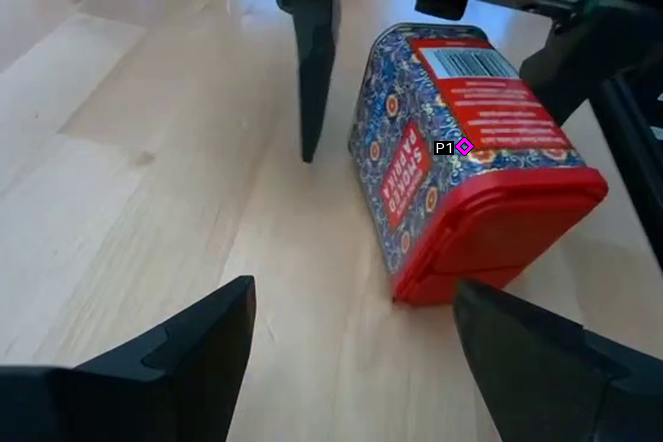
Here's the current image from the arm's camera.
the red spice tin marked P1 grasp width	9.2 cm
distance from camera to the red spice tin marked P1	10.7 cm
